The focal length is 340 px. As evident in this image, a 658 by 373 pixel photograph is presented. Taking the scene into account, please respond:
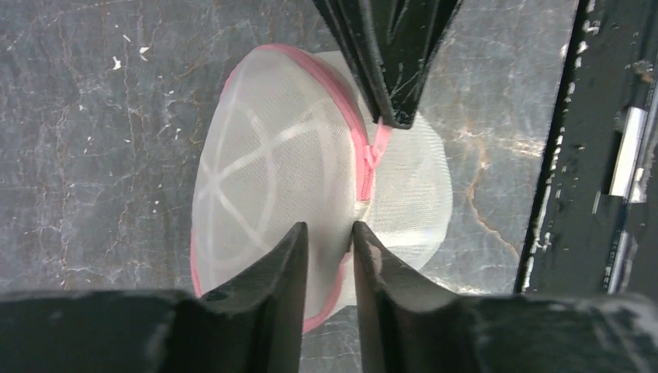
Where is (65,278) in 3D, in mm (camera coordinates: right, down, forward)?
(-219, 74, 271)

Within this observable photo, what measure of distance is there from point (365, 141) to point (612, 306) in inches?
4.61

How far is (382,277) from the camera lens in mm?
85

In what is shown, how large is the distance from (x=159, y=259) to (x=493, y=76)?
0.991ft

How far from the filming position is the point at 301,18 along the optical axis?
0.267m

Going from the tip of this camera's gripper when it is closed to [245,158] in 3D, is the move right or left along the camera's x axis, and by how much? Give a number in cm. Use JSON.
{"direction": "left", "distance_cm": 4.2}

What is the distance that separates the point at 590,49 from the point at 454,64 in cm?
10.5

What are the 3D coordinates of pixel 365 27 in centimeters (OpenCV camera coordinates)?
(1.0, -5.3, 11.1)

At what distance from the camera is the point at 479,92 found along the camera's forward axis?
0.857ft

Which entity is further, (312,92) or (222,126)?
(222,126)

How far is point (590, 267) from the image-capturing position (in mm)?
255

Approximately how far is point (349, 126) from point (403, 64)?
33 millimetres

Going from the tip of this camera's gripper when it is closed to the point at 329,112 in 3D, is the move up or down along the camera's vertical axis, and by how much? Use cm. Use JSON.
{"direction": "up", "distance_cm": 5.1}

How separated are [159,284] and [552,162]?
325mm

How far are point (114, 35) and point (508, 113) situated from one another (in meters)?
0.324

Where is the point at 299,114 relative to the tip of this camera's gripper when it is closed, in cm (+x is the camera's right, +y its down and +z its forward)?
(-1.4, -5.1, 0.3)

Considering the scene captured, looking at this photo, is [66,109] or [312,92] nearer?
[312,92]

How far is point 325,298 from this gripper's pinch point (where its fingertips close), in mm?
31

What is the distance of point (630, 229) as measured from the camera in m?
0.252

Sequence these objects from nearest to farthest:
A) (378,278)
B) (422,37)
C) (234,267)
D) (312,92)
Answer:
(378,278) < (422,37) < (312,92) < (234,267)

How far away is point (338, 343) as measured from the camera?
0.862ft

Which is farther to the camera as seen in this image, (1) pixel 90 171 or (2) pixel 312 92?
(1) pixel 90 171

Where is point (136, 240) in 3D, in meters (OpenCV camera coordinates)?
(-0.160, 0.043, 0.269)

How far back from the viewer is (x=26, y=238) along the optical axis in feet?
0.895

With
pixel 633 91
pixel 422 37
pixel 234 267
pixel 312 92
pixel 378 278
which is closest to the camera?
pixel 378 278

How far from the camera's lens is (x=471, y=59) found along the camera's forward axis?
262 mm

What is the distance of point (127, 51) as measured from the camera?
27.2cm
